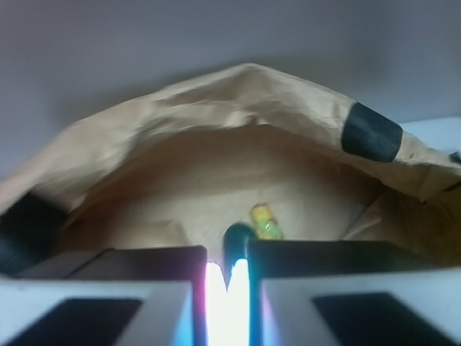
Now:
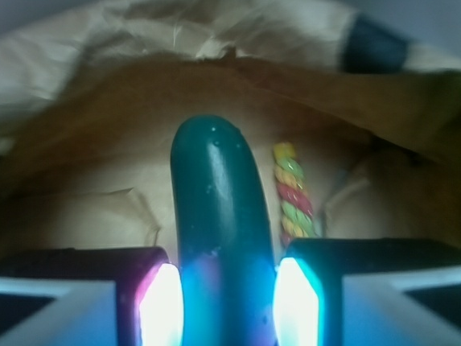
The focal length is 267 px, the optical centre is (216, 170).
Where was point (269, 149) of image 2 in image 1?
[291, 184]
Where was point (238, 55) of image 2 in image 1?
[259, 123]
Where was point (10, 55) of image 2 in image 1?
[82, 137]
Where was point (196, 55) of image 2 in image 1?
[224, 124]
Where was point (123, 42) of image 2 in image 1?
[168, 123]
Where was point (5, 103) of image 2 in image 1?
[80, 174]
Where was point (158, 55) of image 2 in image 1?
[195, 128]
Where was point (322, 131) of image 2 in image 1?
[340, 168]
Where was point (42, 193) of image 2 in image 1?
[96, 221]
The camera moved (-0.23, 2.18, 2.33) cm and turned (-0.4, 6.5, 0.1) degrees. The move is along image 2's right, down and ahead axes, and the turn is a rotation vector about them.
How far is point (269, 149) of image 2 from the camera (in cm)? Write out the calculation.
In image 1: (291, 184)
Lens distortion: small
With the camera's turn undone = (291, 184) rotated by (0.4, -6.5, -0.1) degrees = (259, 182)
Disparity in y = 182 − 149 = 33 px
Pixels from centre = 182 − 170 = 12 px
Depth = (focal length × move down − pixels from centre × move ahead) / disparity = (267 × 2.18 − 12 × 2.33) / 33 = (582.06 − 27.96) / 33 = 554.1 / 33 = 16.8 cm
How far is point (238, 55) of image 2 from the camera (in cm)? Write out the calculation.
In image 1: (259, 123)
Lens distortion: small
With the camera's turn undone = (259, 123) rotated by (0.4, -6.5, -0.1) degrees = (228, 122)
Disparity in y = 122 − 55 = 67 px
Pixels from centre = 122 − 170 = -48 px
Depth = (focal length × move down − pixels from centre × move ahead) / disparity = (267 × 2.18 − (-48) × 2.33) / 67 = (582.06 − (-111.84)) / 67 = 693.9 / 67 = 10.4 cm
